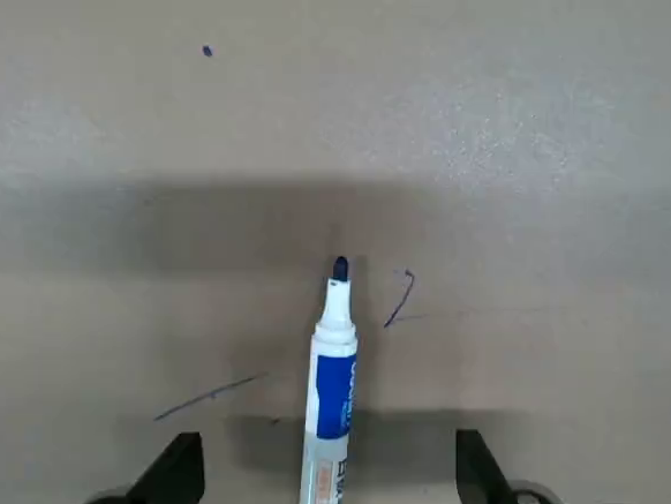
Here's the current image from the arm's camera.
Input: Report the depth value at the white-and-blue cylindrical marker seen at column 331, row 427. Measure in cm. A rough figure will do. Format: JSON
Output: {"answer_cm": 14}
